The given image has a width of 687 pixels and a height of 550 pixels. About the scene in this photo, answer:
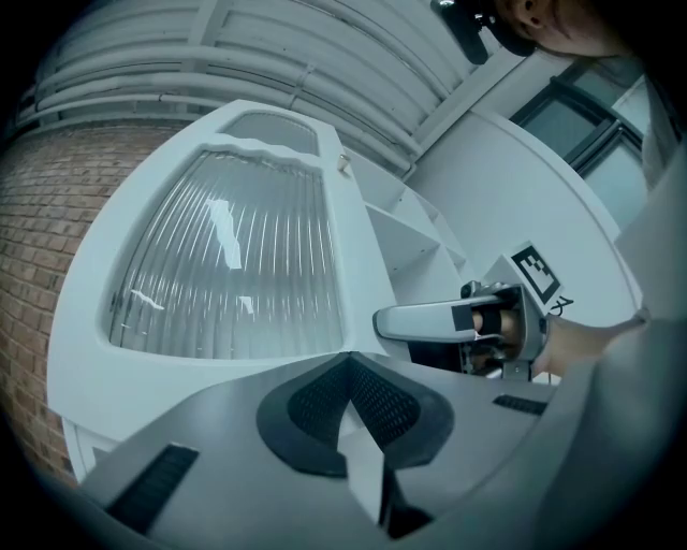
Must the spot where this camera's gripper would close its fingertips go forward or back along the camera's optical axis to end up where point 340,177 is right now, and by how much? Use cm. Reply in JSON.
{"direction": "forward", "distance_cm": 12.4}

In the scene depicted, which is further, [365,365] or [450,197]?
[450,197]

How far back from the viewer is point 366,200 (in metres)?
0.653

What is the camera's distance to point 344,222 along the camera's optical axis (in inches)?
7.09

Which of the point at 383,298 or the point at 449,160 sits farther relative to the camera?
the point at 449,160

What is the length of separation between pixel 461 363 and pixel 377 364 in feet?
0.454

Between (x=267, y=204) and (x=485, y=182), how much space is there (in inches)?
51.28

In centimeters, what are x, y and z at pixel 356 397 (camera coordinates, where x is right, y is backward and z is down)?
(0.8, -9.0, 8.1)

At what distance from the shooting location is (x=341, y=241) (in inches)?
6.48

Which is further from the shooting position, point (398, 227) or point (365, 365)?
point (398, 227)

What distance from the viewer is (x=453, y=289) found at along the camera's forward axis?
0.441 meters

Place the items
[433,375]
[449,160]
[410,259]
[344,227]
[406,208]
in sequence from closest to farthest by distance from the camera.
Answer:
[433,375] → [344,227] → [410,259] → [406,208] → [449,160]

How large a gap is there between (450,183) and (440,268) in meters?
0.970

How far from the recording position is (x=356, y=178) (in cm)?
56.1

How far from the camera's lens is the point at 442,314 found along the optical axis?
0.107m

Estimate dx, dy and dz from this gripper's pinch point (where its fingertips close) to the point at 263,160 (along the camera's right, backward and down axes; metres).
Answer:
(-0.119, -0.071, -0.207)

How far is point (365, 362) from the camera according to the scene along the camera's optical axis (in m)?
0.088

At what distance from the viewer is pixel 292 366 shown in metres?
0.081

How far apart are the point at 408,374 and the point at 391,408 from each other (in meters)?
0.019

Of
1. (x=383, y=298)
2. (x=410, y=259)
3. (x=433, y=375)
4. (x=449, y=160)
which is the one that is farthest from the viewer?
(x=449, y=160)

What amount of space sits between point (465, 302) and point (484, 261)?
1.019 m

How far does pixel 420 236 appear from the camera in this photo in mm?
435

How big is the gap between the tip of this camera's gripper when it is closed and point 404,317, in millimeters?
43

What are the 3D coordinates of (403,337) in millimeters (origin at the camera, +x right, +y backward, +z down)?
(44, -115, 49)

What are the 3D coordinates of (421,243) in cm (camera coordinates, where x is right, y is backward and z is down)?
(23.3, -46.4, -9.1)

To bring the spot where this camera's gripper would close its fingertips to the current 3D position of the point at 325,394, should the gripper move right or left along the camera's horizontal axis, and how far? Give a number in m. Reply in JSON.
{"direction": "left", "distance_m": 0.018}

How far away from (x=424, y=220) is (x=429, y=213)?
0.905ft
